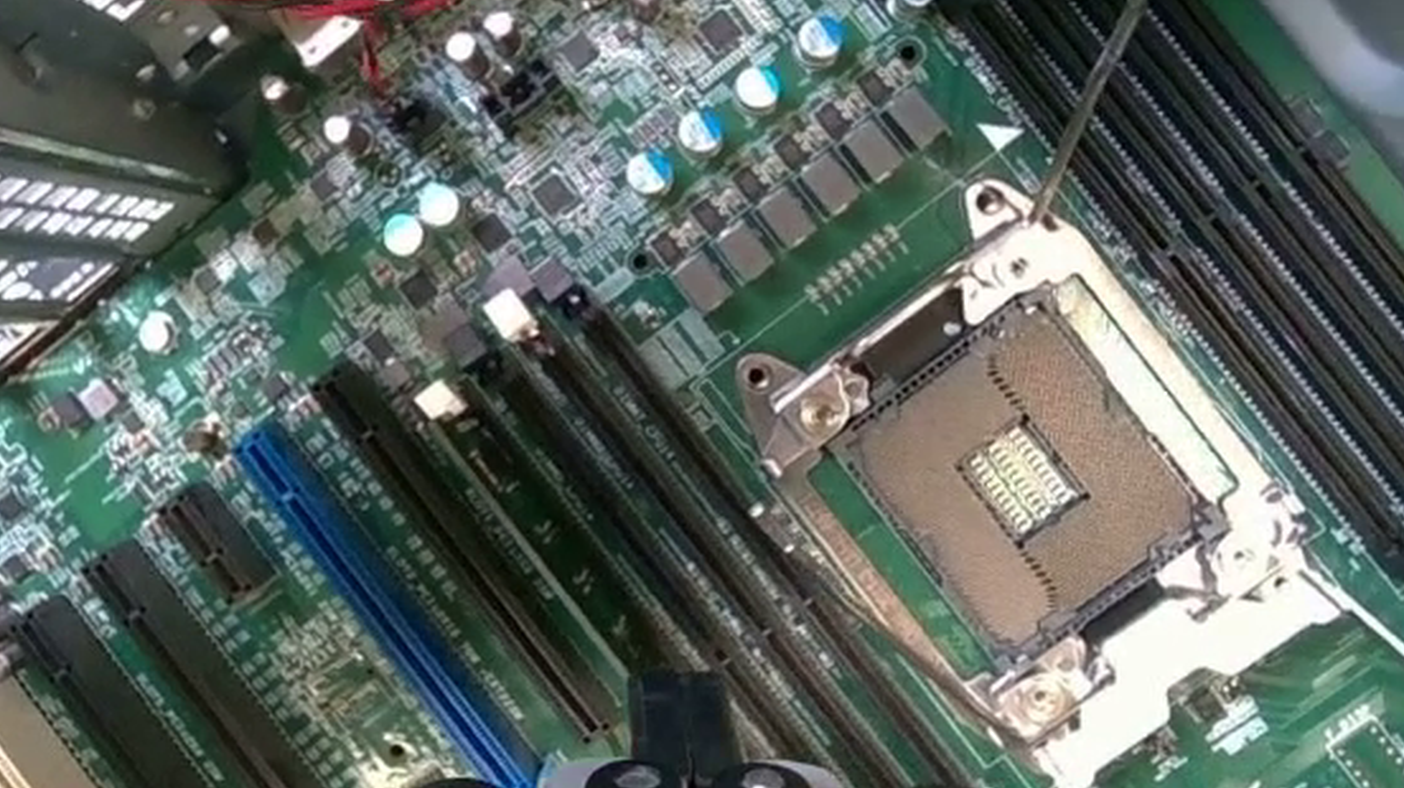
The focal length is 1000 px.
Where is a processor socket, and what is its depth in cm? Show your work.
Position in the image: (1031, 466)
Endpoints: (860, 607), (1193, 374)
Apparent size = √((1193 − 860)² + (607 − 374)²) = 406 px
Actual size ≈ 7.9 cm
Distance = focal length × actual size ÷ apparent size = 1000 × 7.9 ÷ 406 = 19.5 cm
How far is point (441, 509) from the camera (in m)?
0.196
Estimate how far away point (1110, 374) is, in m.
0.195
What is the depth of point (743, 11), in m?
0.199
